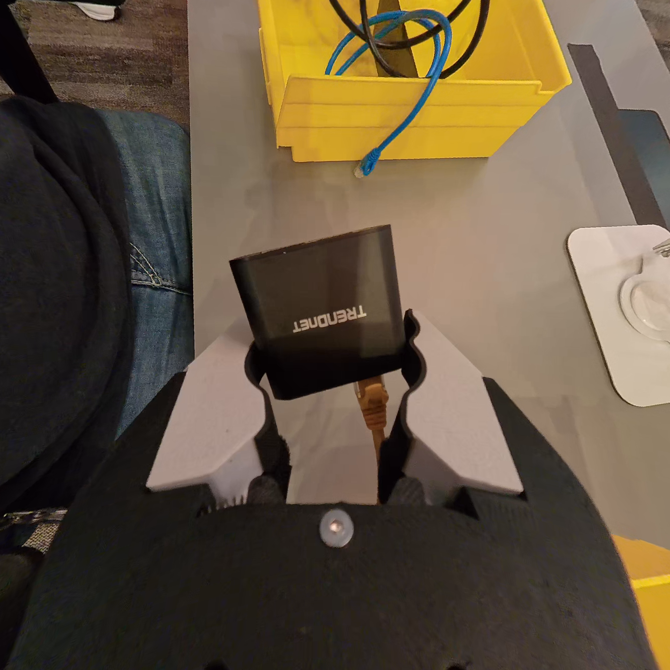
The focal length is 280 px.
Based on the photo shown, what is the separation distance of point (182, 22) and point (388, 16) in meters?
1.60

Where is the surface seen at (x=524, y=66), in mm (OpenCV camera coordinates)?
(214, -303, 318)

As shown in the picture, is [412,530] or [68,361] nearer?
[412,530]

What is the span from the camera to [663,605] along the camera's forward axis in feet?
0.72

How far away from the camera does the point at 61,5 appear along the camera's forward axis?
46.46 inches

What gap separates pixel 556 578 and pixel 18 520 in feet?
1.09

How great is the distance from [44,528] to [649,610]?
495 mm

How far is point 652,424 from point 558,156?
0.36m

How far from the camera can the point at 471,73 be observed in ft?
1.28

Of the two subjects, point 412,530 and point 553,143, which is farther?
point 553,143

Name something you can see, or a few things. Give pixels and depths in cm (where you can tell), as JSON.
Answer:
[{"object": "orange cord", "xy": [373, 402]}, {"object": "black cord", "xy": [377, 47]}, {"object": "bin", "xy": [402, 140]}, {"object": "blue cord", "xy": [415, 114]}, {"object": "black switch", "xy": [319, 293], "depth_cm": 9.0}, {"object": "grey table", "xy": [471, 224], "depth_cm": 35.1}]

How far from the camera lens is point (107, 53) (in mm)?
1160

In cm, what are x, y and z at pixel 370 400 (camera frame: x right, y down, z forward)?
(1.4, 2.5, 10.9)

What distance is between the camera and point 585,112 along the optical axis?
16.60 inches

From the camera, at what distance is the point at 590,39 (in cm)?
46.3

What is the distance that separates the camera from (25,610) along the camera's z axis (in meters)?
0.17

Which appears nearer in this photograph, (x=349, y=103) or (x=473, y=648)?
(x=473, y=648)

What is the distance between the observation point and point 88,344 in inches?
9.12
